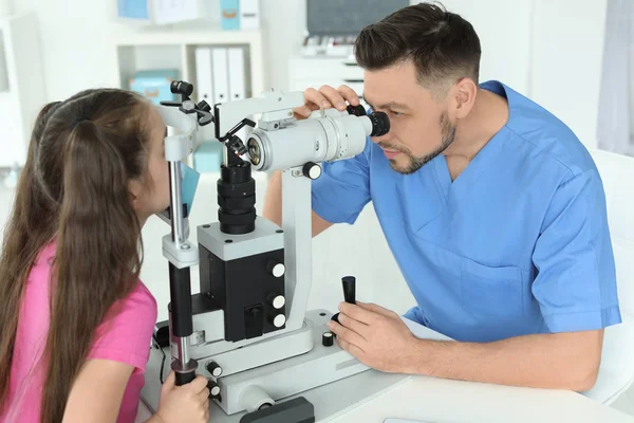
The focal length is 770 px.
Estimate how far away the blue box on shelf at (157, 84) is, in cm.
402.7
